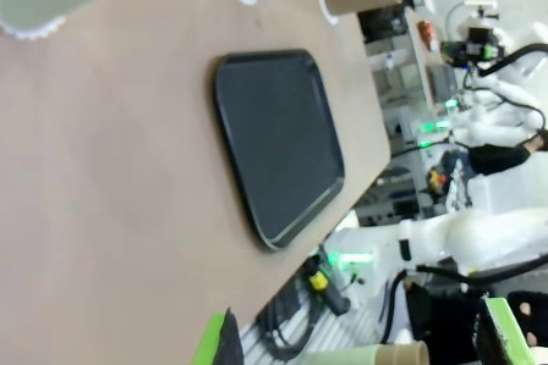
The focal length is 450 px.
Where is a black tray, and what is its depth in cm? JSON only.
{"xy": [270, 98], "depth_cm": 63.9}
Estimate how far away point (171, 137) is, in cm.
43.7
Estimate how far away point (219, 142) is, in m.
0.513
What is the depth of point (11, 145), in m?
0.267
